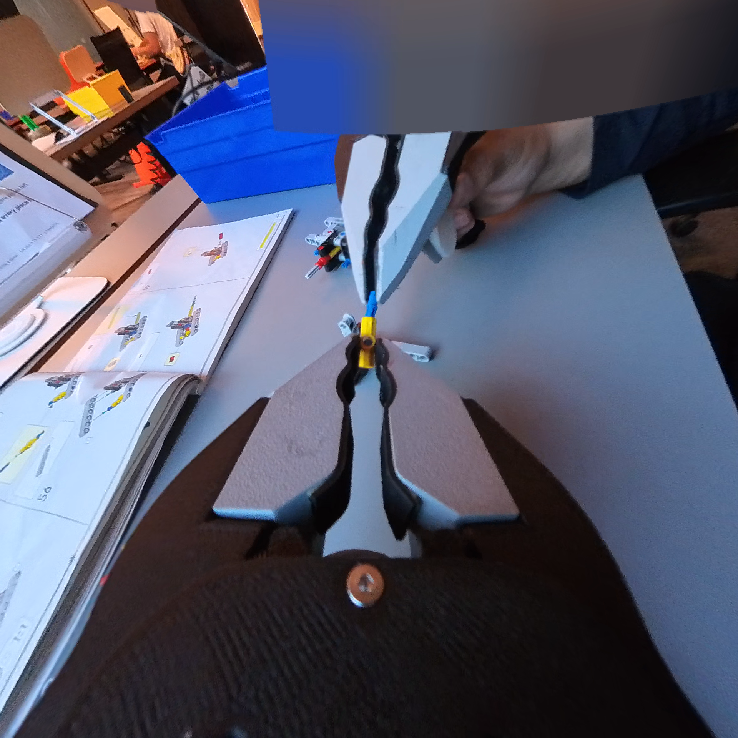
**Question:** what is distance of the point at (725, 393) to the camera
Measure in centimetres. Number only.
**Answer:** 15.2

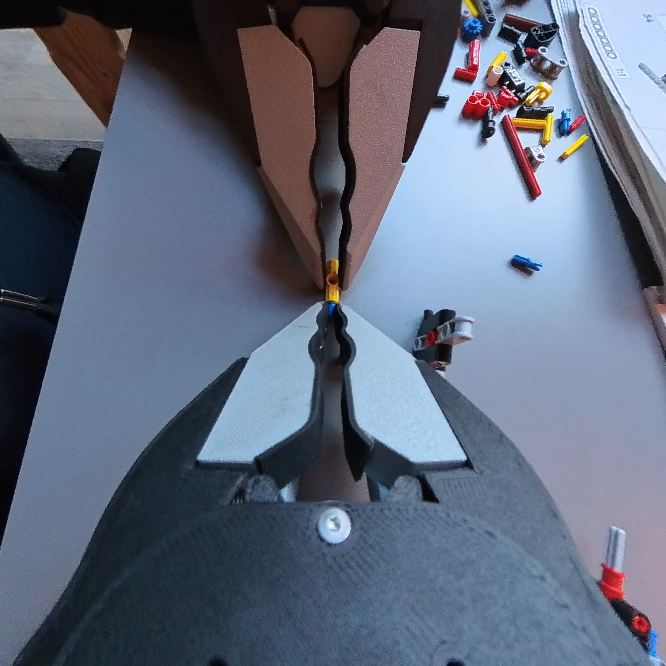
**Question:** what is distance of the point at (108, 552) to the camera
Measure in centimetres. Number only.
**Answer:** 4.9

